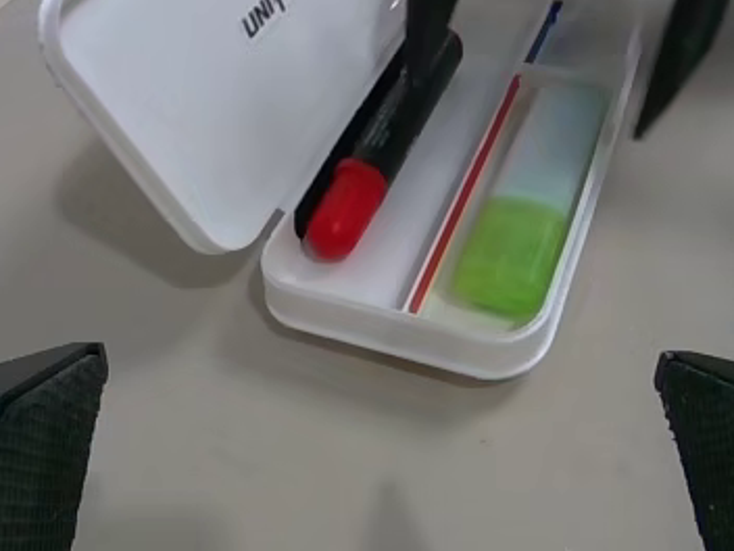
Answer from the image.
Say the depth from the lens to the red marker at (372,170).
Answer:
26.6 cm
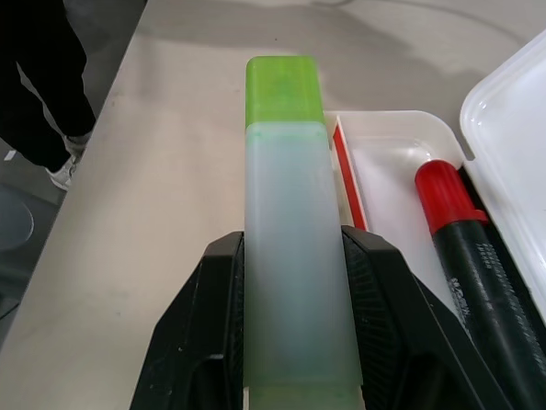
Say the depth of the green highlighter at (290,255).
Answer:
8.8 cm
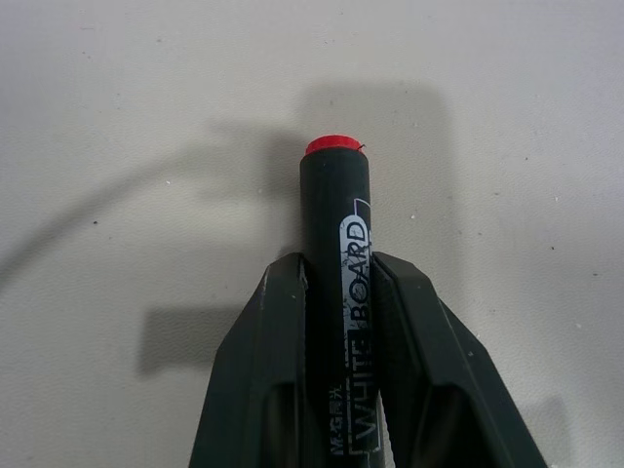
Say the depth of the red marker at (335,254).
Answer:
8.9 cm
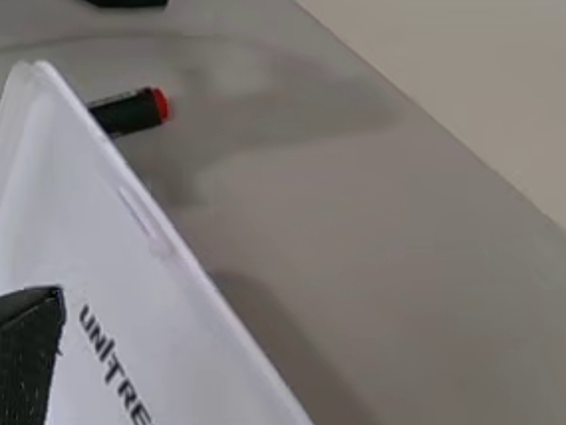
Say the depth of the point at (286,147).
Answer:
37.8 cm
